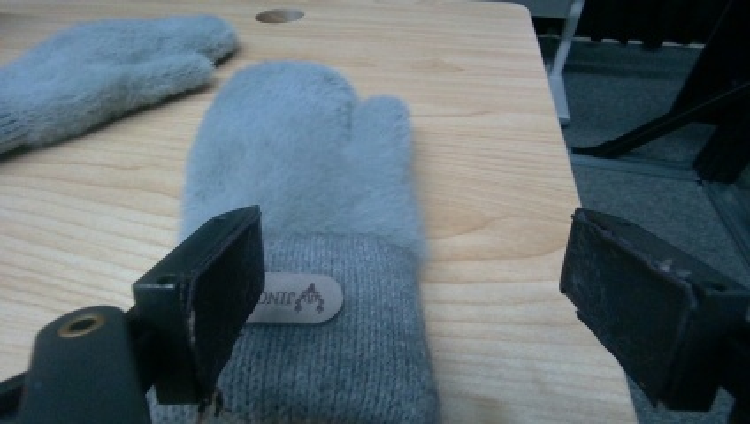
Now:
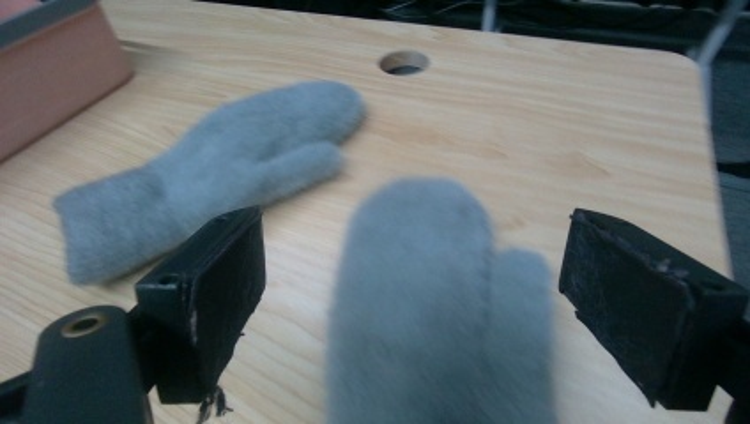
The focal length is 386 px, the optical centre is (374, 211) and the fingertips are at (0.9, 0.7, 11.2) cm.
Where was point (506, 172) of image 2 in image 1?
[374, 74]
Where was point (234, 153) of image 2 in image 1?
[88, 58]
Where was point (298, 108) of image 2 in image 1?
[164, 29]
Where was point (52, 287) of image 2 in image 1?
out of view
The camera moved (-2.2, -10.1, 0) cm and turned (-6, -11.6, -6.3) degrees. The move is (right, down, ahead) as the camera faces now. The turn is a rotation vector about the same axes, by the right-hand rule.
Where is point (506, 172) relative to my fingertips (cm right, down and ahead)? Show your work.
Match in image 1: (374, 74)
Lens distortion: small
Corrected for the turn = (374, 74) rotated by (6, 11.6, 6.3) degrees = (474, 28)
Shift in y = 28 − 172 = -144 px
Pixels from centre = 28 − 211 = -183 px
Depth = (focal length × move down − pixels from centre × move ahead) ÷ shift = (386 × (-10.1) − (-183) × 0) ÷ (-144) = (-3898.6 − 0) ÷ (-144) = -3898.6 ÷ (-144) = 27.1 cm
Right of the camera = (x − centre x) × depth ÷ focal length = (506 − 374) × 27.1 ÷ 386 = 9.3 cm
Down from the camera = (y − centre y) × depth ÷ focal length = (172 − 211) × 27.1 ÷ 386 = -2.7 cm
Offset = (right, down, depth) − fingertips = (9.3, -2.7, 27.1) − (0.9, 0.7, 11.2) = (8.4, -3.4, 15.9) cm
Is that point where the fingertips would close? no
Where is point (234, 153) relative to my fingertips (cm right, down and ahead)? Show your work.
Match in image 1: (88, 58)
Lens distortion: small
Corrected for the turn = (88, 58) rotated by (6, 11.6, 6.3) degrees = (203, 5)
Shift in y = 5 − 153 = -148 px
Pixels from centre = 5 − 211 = -206 px
Depth = (focal length × move down − pixels from centre × move ahead) ÷ shift = (386 × (-10.1) − (-206) × 0) ÷ (-148) = (-3898.6 − 0) ÷ (-148) = -3898.6 ÷ (-148) = 26.3 cm
Right of the camera = (x − centre x) × depth ÷ focal length = (234 − 374) × 26.3 ÷ 386 = -9.5 cm
Down from the camera = (y − centre y) × depth ÷ focal length = (153 − 211) × 26.3 ÷ 386 = -4.0 cm
Offset = (right, down, depth) − fingertips = (-9.5, -4.0, 26.3) − (0.9, 0.7, 11.2) = (-10.4, -4.7, 15.1) cm
Is that point where the fingertips would close? no
